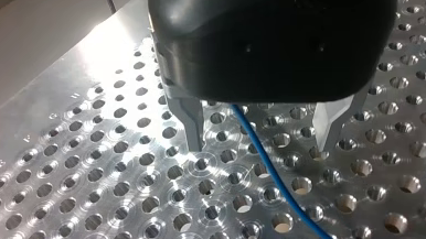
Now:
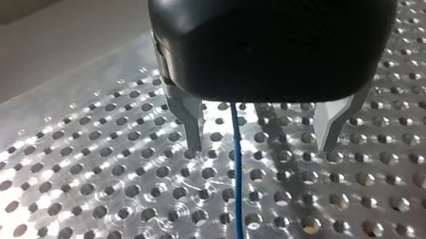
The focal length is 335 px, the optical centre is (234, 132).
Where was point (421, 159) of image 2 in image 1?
[418, 98]
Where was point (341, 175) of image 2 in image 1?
[351, 140]
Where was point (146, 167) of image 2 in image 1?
[127, 206]
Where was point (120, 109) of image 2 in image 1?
[65, 149]
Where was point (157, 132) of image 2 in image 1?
[123, 161]
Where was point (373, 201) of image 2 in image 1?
[395, 155]
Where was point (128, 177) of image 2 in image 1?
[110, 226]
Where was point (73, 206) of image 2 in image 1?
out of view
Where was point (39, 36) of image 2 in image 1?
out of view
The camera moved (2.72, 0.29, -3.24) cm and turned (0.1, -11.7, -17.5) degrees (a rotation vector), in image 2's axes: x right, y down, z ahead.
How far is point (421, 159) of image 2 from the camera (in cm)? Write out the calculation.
In image 1: (418, 98)
Lens distortion: small
Without the rotation = (418, 98) rotated by (-0.1, 11.7, 17.5) degrees = (521, 171)
Shift in x = 521 - 421 = 100 px
Pixels from centre = 521 - 234 = 287 px
Depth = (focal length * move right - pixels from centre * move ahead) / shift = (335 * 2.72 - 287 * (-3.24)) / 100 = (911.2 - (-929.88)) / 100 = 1841.08 / 100 = 18.4 cm
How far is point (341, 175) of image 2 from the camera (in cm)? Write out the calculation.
In image 1: (351, 140)
Lens distortion: small
Without the rotation = (351, 140) rotated by (-0.1, 11.7, 17.5) degrees = (425, 191)
Shift in x = 425 - 341 = 84 px
Pixels from centre = 425 - 234 = 191 px
Depth = (focal length * move right - pixels from centre * move ahead) / shift = (335 * 2.72 - 191 * (-3.24)) / 84 = (911.2 - (-618.84)) / 84 = 1530.04 / 84 = 18.2 cm
